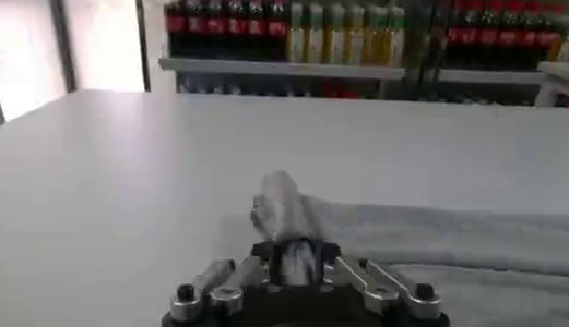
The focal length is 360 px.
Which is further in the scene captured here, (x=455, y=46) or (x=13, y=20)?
(x=13, y=20)

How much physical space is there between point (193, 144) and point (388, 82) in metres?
1.199

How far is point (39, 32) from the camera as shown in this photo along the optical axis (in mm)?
1840

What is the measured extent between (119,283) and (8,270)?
6.2 cm

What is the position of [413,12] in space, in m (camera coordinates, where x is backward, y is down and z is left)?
(-1.267, -0.526, -0.448)

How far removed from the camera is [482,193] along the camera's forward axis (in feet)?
0.939

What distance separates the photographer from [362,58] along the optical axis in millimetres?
1316

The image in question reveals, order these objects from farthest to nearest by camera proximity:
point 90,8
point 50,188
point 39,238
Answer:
1. point 90,8
2. point 50,188
3. point 39,238

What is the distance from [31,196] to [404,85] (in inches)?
51.76

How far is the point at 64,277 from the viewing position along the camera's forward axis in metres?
0.182

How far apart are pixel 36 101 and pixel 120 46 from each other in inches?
24.80

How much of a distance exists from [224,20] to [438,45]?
0.719 metres

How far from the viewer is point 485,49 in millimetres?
1320

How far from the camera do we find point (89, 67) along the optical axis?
6.305ft

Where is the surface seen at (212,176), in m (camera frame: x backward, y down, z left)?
(-0.287, 0.010, 0.058)

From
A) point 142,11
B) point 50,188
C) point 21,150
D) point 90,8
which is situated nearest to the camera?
point 50,188

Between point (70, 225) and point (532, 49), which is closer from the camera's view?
point (70, 225)

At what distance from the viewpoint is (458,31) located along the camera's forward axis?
1283 mm

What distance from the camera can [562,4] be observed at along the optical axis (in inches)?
51.49

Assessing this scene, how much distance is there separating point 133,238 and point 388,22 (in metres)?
1.277

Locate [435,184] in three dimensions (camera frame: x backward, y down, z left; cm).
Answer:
(-29.4, 1.7, -12.1)

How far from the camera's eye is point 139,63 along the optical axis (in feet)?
6.337

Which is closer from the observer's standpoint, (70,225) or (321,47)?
(70,225)
